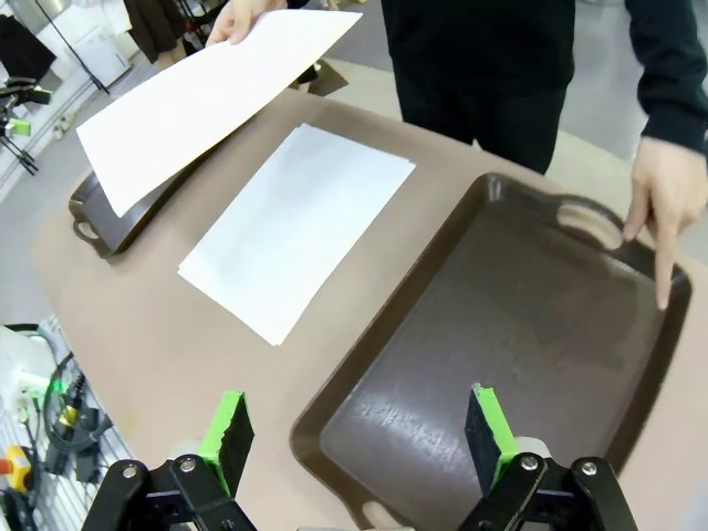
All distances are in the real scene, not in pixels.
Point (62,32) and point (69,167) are 57.1 inches apart.
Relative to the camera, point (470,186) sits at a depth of 17.5 inches.
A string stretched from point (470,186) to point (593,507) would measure 16.4 inches.
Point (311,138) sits 23.2 inches from the camera.
